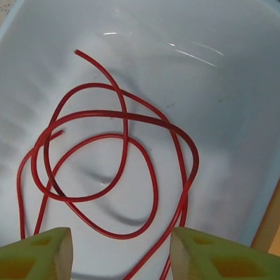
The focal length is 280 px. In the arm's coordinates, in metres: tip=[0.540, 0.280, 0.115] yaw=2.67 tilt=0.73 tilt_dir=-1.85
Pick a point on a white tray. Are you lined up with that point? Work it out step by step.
White tray: pixel (229, 52)
Going straight down, the gripper lands at: (145, 227)
Gap right in the picture ~ 0.059 m
Gap up in the picture ~ 0.105 m
Picture right, in the arm's axes = (cos(yaw), sin(yaw)) = (cos(2.67), sin(2.67)) = (-0.891, 0.454)
Picture up, in the arm's axes = (-sin(yaw), cos(yaw)) = (-0.454, -0.891)
Move = gap right * picture right + gap up * picture up = 0.059 * (-0.891, 0.454) + 0.105 * (-0.454, -0.891) = (-0.100, -0.067) m
Target = tip + move = (0.540, 0.280) + (-0.100, -0.067) = (0.440, 0.213) m
Length of the move = sqrt((-0.100)**2 + (-0.067)**2) = 0.120 m
Lined up (within 0.02 m)? 0.120 >= 0.02, so no
